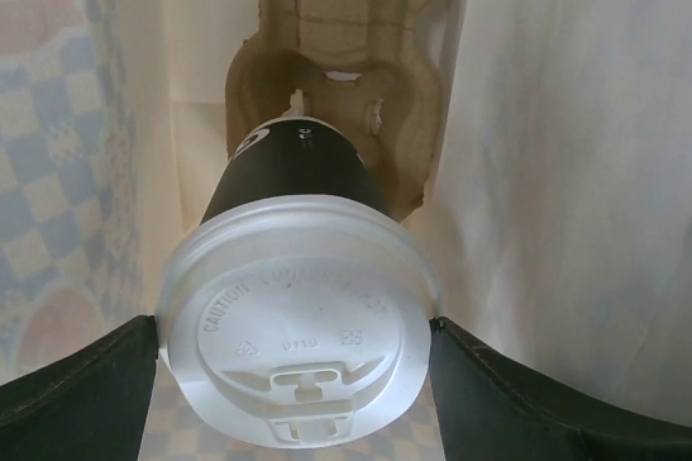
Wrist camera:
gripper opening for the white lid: 76 mm
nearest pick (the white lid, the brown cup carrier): The white lid
